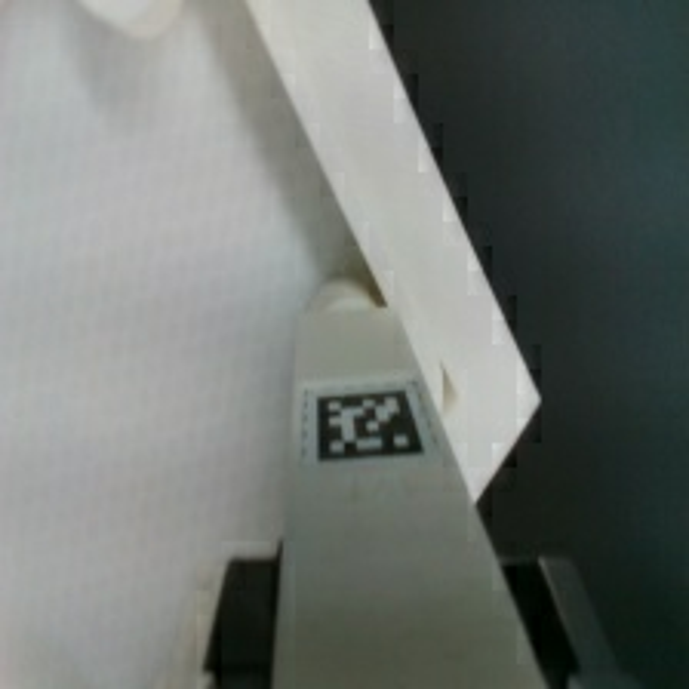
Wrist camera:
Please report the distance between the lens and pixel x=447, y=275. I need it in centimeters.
15.5
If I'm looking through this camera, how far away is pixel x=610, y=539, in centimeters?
20.1
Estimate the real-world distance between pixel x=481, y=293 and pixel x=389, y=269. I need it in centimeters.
3.0
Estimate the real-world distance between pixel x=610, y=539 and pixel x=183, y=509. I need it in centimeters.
17.1
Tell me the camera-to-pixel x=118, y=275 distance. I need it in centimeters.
17.0
